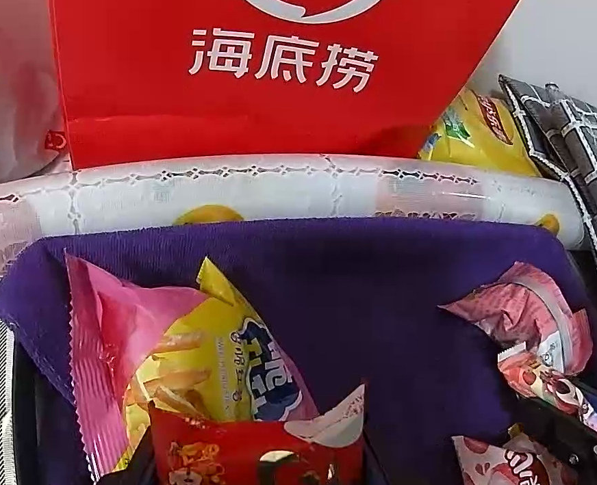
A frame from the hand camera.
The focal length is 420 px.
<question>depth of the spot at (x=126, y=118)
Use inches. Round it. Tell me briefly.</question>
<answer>About 8 inches from the camera.</answer>
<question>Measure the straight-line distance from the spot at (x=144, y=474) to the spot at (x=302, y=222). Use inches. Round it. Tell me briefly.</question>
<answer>Just about 6 inches.</answer>
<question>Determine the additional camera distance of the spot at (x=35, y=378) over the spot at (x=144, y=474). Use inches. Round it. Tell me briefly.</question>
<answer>Approximately 2 inches.</answer>
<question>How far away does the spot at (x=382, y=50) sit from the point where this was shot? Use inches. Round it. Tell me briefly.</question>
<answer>Around 8 inches.</answer>
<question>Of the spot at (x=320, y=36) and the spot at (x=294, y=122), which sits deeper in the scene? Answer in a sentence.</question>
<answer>That would be the spot at (x=294, y=122).</answer>
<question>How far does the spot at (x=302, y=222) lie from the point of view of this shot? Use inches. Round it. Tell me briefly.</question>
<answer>Looks like 8 inches.</answer>
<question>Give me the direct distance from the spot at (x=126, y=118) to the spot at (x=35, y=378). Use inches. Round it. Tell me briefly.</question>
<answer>5 inches</answer>
